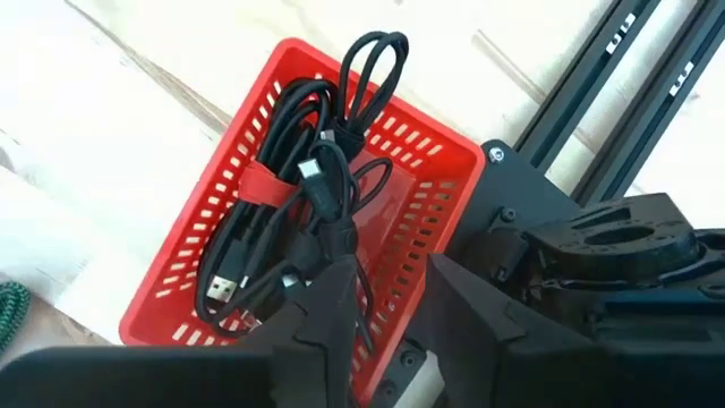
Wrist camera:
For the gripper to line up with the red strap @ (x=263, y=188), what vertical move in the end effector's frame is needed?

The vertical component of the red strap @ (x=263, y=188)'s offset from the gripper axis, in the wrist image, is 0.3 cm up.

For the gripper to line up with the metal connector @ (x=222, y=288), what vertical move in the end effector's frame is needed?

The vertical component of the metal connector @ (x=222, y=288)'s offset from the gripper axis, in the wrist image, is 4.4 cm down.

How far ahead of the fingertips, along the gripper's axis, is the red strap @ (x=263, y=188)?

In the pointing direction, the distance still to close between the jaws and the red strap @ (x=263, y=188) is 6.8 cm.

In the left-right direction, how far is the metal connector @ (x=222, y=288) from the fingers?

Compared with the fingertips, the metal connector @ (x=222, y=288) sits off to the side by 7.8 cm left.

Does the hand's line of travel pass the red basket @ (x=406, y=222) at a distance of 5 cm or less?

Yes.

Does the red strap @ (x=263, y=188) appear on the right-hand side relative to the gripper?

No.

